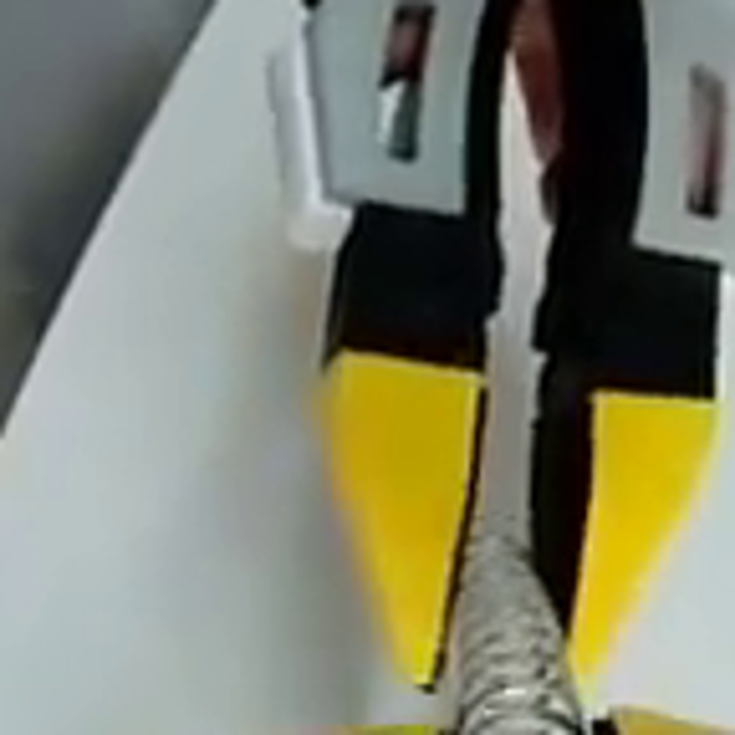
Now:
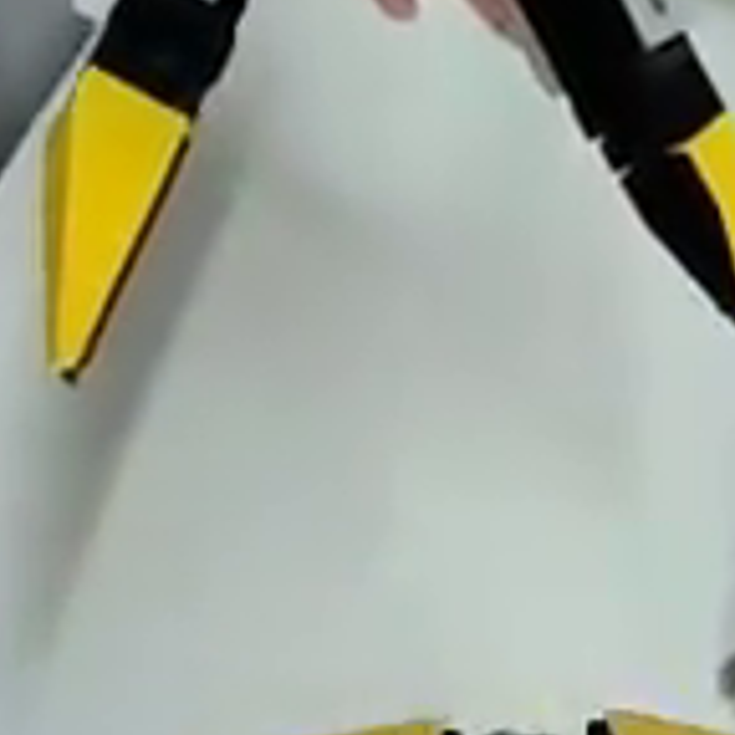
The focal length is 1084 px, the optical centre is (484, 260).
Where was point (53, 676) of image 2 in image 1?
[246, 586]
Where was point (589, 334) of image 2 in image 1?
hidden
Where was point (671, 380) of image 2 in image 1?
out of view
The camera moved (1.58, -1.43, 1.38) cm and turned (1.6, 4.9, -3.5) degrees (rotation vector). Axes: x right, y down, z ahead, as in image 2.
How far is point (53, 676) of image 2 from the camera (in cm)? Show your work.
Same point in image 1: (246, 586)
Lens distortion: too large to triangulate
Depth ≈ 20.5 cm
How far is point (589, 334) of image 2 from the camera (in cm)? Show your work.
Same point in image 1: hidden, so can't triangulate
Depth ≈ 32.2 cm
